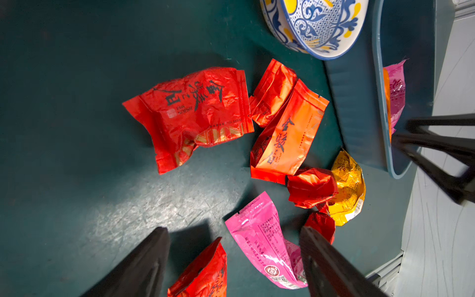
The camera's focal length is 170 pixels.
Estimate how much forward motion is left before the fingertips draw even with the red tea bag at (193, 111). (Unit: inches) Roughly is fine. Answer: 2 in
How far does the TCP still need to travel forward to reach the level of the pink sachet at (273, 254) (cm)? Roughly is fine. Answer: 4 cm
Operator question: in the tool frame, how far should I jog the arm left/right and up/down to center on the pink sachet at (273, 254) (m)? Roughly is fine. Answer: right by 0.04 m, down by 0.08 m
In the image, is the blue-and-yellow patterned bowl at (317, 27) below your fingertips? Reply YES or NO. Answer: NO
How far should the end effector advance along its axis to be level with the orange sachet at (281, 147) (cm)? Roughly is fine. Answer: 8 cm
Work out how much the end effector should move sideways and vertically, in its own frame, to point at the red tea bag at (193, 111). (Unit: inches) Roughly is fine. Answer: left by 1 in, up by 2 in
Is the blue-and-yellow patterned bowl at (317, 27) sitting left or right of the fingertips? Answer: right
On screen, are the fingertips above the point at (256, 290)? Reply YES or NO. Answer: YES
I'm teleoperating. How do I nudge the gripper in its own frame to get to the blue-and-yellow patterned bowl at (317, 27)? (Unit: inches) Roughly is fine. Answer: right by 3 in, up by 4 in, forward by 6 in
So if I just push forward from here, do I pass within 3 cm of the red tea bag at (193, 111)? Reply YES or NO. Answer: NO
